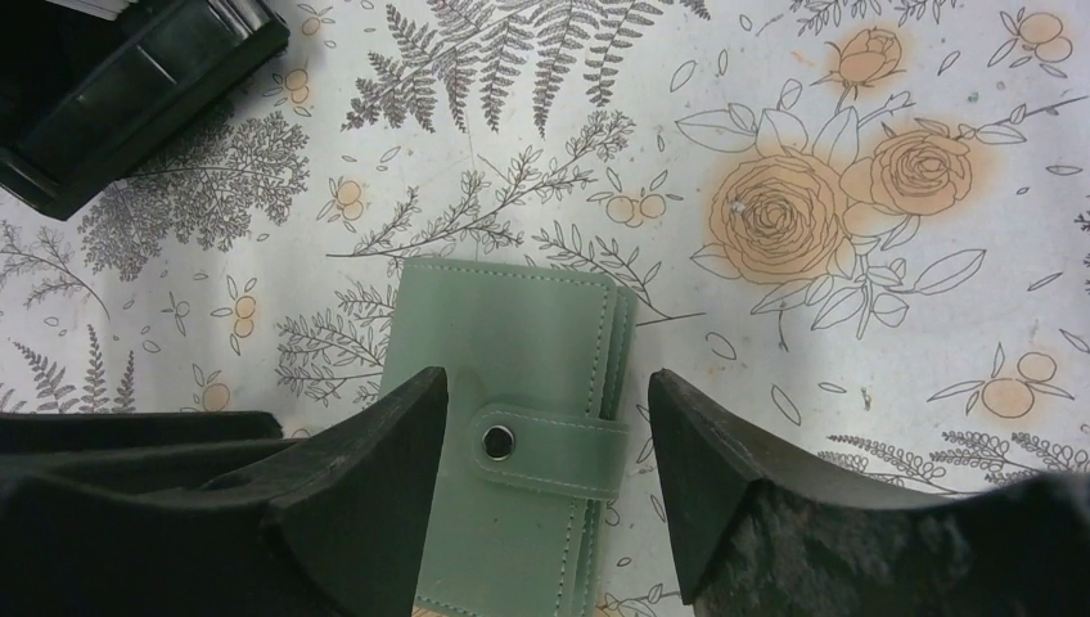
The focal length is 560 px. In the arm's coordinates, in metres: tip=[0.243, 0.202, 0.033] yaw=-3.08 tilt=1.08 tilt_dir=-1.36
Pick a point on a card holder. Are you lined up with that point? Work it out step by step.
Card holder: pixel (523, 328)
Where the gripper would land, going straight down: (557, 385)
Offset right in the image ≈ -0.010 m
Offset up in the image ≈ 0.017 m
Image right, in the arm's axes = (cos(yaw), sin(yaw)) = (cos(-3.08), sin(-3.08)) = (-0.998, -0.062)
Image up, in the arm's axes = (-sin(yaw), cos(yaw)) = (0.062, -0.998)
Move = offset right × image right + offset up × image up = -0.010 × (-0.998, -0.062) + 0.017 × (0.062, -0.998) = (0.011, -0.016) m
Goal = tip + move = (0.243, 0.202) + (0.011, -0.016) = (0.254, 0.186) m
Distance to move = √(0.011² + (-0.016)²) = 0.019 m
Lined up (within 0.02 m)? 0.019 < 0.02, so yes
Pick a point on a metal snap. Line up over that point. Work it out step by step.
Metal snap: pixel (498, 442)
Where the gripper would land, going straight down: (557, 385)
Offset right in the image ≈ -0.016 m
Offset up in the image ≈ -0.016 m
Image right, in the arm's axes = (cos(yaw), sin(yaw)) = (cos(-3.08), sin(-3.08)) = (-0.998, -0.062)
Image up, in the arm's axes = (-sin(yaw), cos(yaw)) = (0.062, -0.998)
Move = offset right × image right + offset up × image up = -0.016 × (-0.998, -0.062) + (-0.016) × (0.062, -0.998) = (0.015, 0.017) m
Goal = tip + move = (0.243, 0.202) + (0.015, 0.017) = (0.258, 0.219) m
Distance to move = √(0.015² + 0.017²) = 0.023 m
Lined up to begin with (within 0.02 m)? 0.023 ≥ 0.02, so no
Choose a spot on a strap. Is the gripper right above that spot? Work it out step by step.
Strap: pixel (566, 455)
Where the gripper would land, going straight down: (557, 385)
Offset right in the image ≈ 0.003 m
Offset up in the image ≈ -0.019 m
Image right, in the arm's axes = (cos(yaw), sin(yaw)) = (cos(-3.08), sin(-3.08)) = (-0.998, -0.062)
Image up, in the arm's axes = (-sin(yaw), cos(yaw)) = (0.062, -0.998)
Move = offset right × image right + offset up × image up = 0.003 × (-0.998, -0.062) + (-0.019) × (0.062, -0.998) = (-0.004, 0.019) m
Goal = tip + move = (0.243, 0.202) + (-0.004, 0.019) = (0.239, 0.221) m
Distance to move = √((-0.004)² + 0.019²) = 0.019 m
Lined up (within 0.02 m)? 0.019 < 0.02, so yes
